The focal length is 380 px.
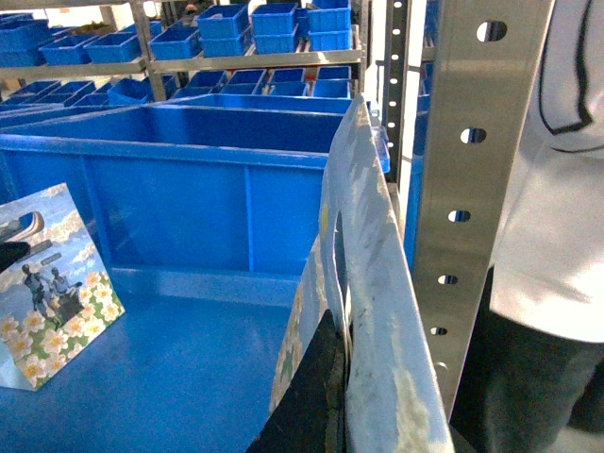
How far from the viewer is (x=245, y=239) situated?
0.429 m

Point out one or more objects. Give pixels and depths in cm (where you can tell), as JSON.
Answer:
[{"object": "white shirt", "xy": [558, 189]}, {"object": "perforated steel post", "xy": [471, 189], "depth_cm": 21.1}]

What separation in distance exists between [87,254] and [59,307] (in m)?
0.058

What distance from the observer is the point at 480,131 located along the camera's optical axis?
0.633ft

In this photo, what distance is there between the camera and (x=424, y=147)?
0.204 meters

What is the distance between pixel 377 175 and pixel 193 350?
33.6 centimetres

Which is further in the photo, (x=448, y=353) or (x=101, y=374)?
(x=101, y=374)

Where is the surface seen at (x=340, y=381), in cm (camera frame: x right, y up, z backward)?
(0.6, -2.9, -7.4)

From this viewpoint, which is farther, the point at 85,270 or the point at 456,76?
the point at 85,270

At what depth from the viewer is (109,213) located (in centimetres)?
44.4

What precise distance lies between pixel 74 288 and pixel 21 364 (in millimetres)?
79

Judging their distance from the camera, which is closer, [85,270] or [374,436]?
[374,436]

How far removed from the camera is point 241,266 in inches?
17.59

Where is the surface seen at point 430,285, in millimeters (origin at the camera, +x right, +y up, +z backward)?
(80, -33, -252)

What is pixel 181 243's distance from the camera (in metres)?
0.447

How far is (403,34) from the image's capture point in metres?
0.753

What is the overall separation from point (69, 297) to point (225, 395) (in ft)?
0.602

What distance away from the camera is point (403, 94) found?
0.800m
